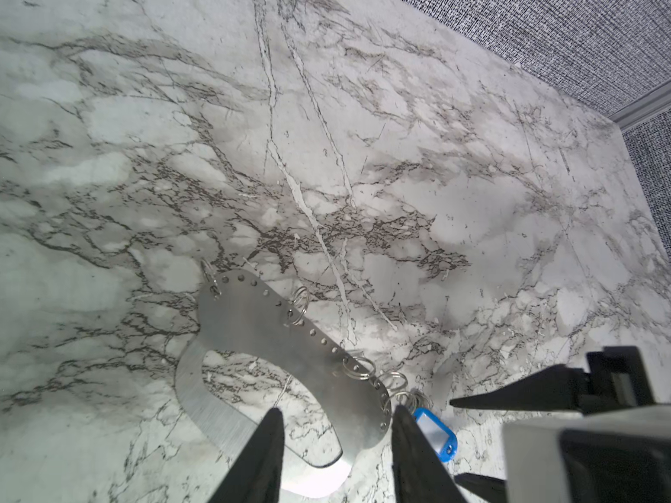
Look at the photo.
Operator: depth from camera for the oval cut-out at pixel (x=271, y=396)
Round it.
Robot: Looks like 18 cm.
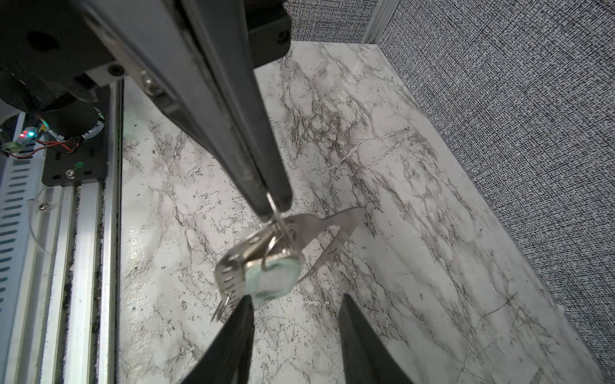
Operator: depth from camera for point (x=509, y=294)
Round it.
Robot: Looks like 40 cm.
